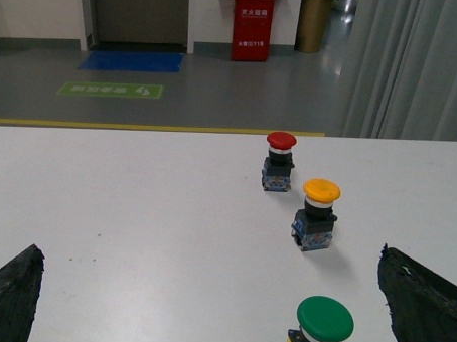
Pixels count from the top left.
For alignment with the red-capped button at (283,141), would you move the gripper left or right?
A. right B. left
A.
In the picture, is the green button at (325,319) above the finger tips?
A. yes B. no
B.
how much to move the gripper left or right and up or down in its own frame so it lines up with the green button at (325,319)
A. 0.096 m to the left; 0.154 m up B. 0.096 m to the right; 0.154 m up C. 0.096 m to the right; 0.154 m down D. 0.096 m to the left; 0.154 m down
C.
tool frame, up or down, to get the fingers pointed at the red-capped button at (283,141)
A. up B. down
B.
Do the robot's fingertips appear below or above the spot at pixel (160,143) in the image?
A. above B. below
B.
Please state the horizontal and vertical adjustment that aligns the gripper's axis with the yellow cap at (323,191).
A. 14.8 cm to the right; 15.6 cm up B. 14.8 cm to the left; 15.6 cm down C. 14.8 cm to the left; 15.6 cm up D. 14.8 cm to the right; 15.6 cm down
D.
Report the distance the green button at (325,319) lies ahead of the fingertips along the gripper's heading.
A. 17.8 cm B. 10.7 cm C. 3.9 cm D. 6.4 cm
B.
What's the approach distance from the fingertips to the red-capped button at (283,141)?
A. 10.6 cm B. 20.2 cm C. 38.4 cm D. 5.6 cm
C.
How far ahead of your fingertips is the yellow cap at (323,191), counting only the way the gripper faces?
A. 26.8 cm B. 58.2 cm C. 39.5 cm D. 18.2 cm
A.
